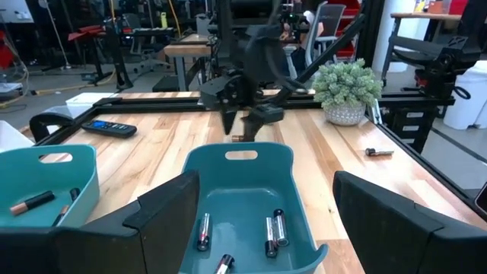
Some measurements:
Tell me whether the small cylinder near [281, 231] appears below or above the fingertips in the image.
The small cylinder near [281, 231] appears below the fingertips in the image.
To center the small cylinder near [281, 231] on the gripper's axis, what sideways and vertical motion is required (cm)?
To line the gripper up with the small cylinder near [281, 231] in its own frame, it should move 3.3 cm to the right and 15.2 cm down.
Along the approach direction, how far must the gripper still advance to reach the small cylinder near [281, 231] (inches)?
Roughly 5.8 in ahead of the tips.
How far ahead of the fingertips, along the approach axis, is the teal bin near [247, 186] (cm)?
23.8 cm forward.
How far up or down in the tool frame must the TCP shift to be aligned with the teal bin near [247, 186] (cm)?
The gripper's vertical error to the teal bin near [247, 186], expressed in its own frame, is 14.4 cm down.
